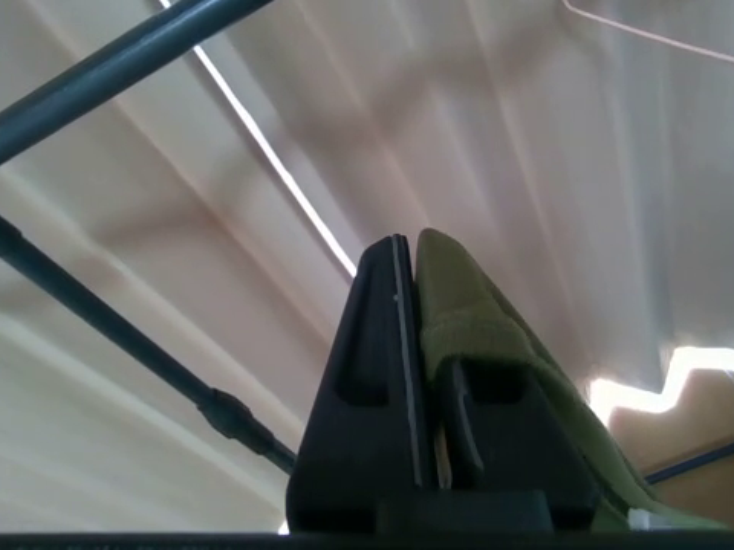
- point x=153, y=298 range from camera (cm): 65
- nearest pick (point x=314, y=23, point x=627, y=349): point x=314, y=23
- farther of point x=121, y=71 and point x=282, y=220: point x=282, y=220
